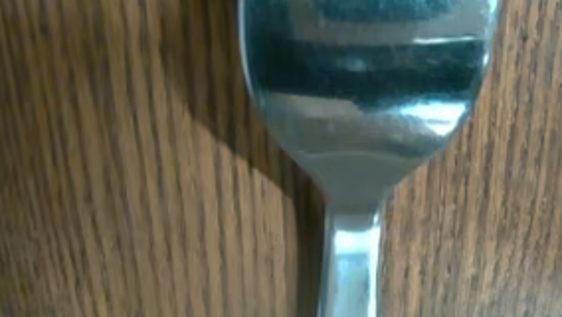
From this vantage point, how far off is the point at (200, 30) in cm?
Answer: About 8.4 cm.
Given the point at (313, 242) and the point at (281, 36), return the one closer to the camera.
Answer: The point at (281, 36).
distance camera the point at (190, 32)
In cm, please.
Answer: About 8.4 cm.
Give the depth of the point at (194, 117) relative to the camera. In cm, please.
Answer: About 8.9 cm.
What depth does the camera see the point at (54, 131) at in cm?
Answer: About 9.1 cm.
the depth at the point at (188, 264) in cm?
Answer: About 9.8 cm.
